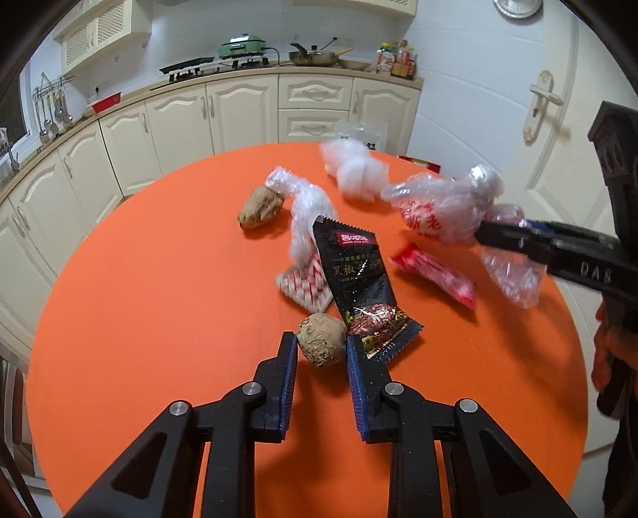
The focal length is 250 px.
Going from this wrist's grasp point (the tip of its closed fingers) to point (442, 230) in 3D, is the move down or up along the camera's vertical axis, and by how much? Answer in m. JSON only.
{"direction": "up", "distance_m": 0.070}

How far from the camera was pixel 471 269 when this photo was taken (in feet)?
0.633

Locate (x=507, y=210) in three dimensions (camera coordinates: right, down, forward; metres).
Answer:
(0.127, -0.047, 0.132)

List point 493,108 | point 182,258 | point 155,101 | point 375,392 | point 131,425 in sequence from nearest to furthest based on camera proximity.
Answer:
point 375,392 < point 131,425 < point 182,258 < point 493,108 < point 155,101

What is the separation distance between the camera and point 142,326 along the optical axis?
143 millimetres

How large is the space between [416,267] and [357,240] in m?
0.046

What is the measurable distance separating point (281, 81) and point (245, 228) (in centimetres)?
118.2

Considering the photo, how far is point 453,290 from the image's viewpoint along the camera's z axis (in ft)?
0.508

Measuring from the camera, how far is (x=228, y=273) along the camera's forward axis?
176 millimetres

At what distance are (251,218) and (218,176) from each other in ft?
0.404

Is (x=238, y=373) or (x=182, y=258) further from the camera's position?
(x=182, y=258)

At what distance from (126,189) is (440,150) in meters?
1.831

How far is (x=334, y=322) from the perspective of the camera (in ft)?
0.404

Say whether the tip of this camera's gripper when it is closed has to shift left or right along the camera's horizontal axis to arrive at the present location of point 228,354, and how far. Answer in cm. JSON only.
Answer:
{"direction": "left", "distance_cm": 5.4}

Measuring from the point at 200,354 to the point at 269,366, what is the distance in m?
0.068

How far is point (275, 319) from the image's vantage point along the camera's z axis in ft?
0.511

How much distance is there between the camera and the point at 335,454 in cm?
10.7

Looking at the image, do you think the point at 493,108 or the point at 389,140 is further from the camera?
the point at 389,140

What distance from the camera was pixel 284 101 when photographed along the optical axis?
1.022 meters

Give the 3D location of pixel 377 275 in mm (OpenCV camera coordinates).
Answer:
(36, -3, 155)

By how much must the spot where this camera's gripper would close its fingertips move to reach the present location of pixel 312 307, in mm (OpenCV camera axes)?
(-4, -18, 22)

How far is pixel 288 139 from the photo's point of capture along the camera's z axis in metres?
1.196

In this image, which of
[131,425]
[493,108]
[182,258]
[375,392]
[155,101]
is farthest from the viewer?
[155,101]

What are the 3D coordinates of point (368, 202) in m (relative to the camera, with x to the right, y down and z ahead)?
(0.047, -0.076, 0.236)

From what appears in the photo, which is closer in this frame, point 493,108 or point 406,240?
point 406,240

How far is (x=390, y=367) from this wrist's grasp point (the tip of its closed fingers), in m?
0.045

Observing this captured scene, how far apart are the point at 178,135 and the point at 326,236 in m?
1.410
